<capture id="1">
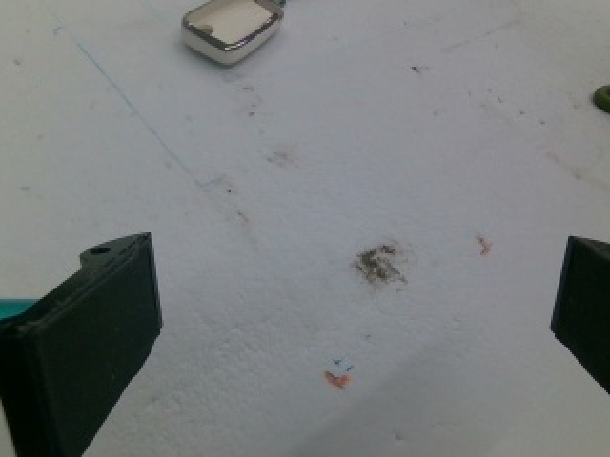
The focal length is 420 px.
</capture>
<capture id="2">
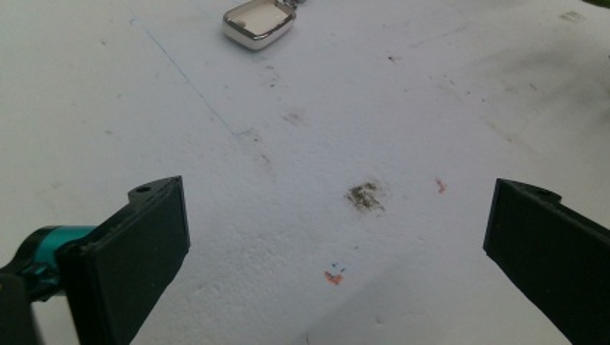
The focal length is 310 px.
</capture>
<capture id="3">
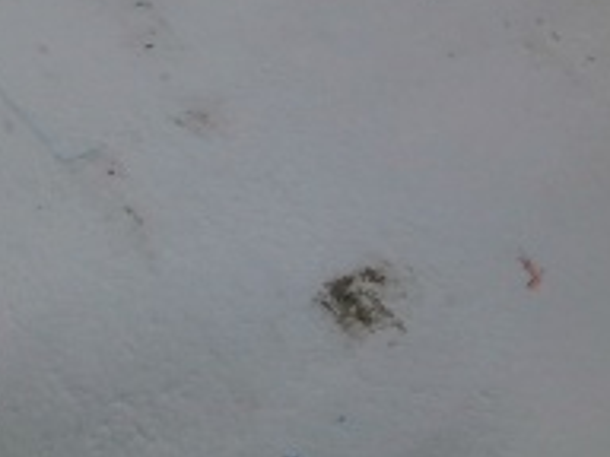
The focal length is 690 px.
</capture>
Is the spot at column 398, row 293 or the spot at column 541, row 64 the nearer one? The spot at column 398, row 293
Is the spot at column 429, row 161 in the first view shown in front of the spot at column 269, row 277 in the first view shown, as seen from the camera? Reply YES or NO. NO
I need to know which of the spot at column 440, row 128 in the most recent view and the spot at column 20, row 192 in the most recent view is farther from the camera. The spot at column 440, row 128 in the most recent view
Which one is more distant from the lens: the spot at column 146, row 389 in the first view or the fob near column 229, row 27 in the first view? The fob near column 229, row 27 in the first view
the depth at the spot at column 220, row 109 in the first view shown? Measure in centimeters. ~22.5 centimetres
